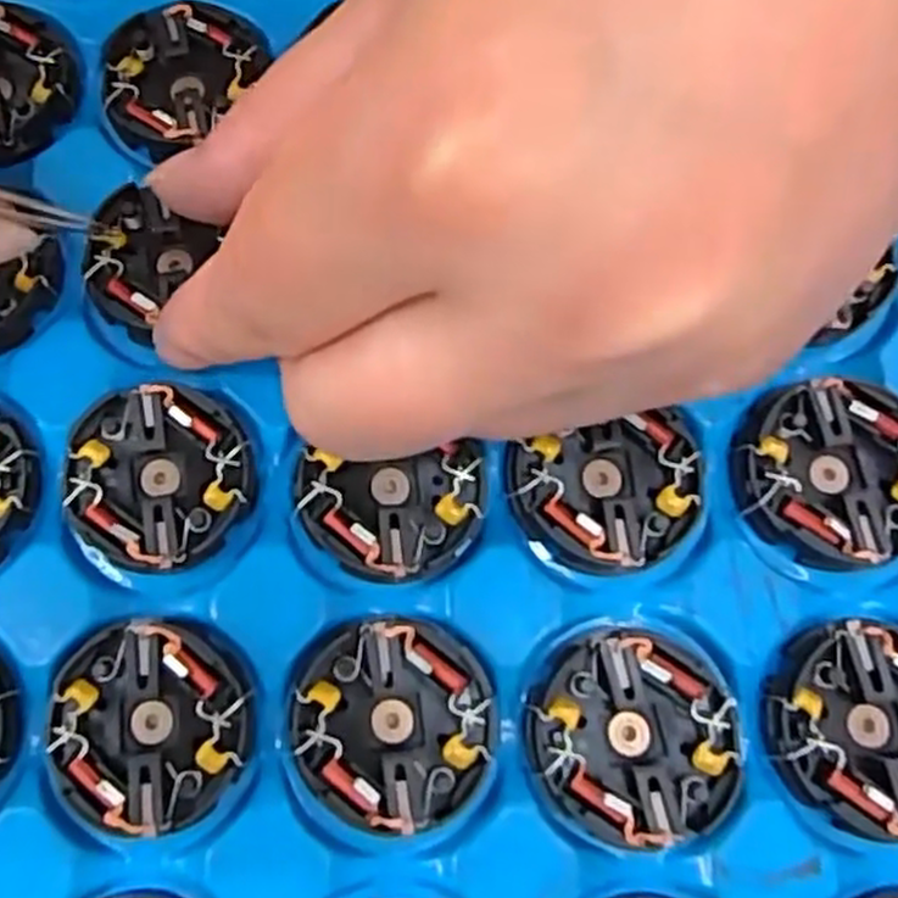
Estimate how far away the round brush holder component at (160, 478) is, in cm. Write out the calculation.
Opposite edges: (63, 485), (258, 485)
Actual span ≈ 3.3 cm
Apparent span = 258 - 63 = 195 px
Focal length ≈ 910 px
Depth = focal length × actual span / apparent span = 910 × 3.3 / 195 = 15.4 cm
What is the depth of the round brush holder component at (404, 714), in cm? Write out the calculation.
Opposite edges: (391, 618), (391, 837)
Actual span ≈ 3.4 cm
Apparent span = 837 - 618 = 219 px
Depth = focal length × actual span / apparent span = 910 × 3.4 / 219 = 14.1 cm
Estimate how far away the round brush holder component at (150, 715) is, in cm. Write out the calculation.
Opposite edges: (150, 619), (150, 838)
Actual span ≈ 3.5 cm
Apparent span = 838 - 619 = 219 px
Depth = focal length × actual span / apparent span = 910 × 3.5 / 219 = 14.5 cm
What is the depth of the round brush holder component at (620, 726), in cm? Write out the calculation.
Opposite edges: (635, 627), (635, 852)
Actual span ≈ 3.5 cm
Apparent span = 852 - 627 = 225 px
Depth = focal length × actual span / apparent span = 910 × 3.5 / 225 = 14.2 cm
